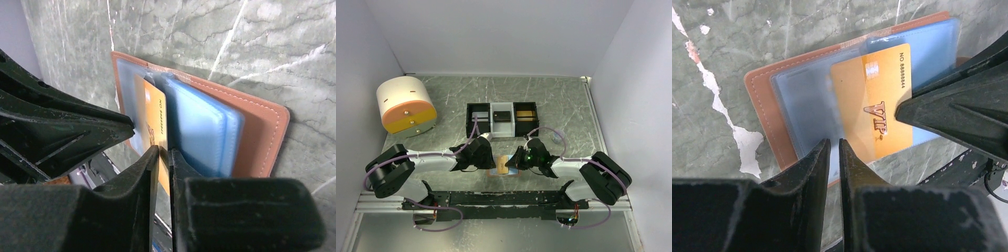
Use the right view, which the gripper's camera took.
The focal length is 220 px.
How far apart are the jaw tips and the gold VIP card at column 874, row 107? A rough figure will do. Roughly 3 centimeters.
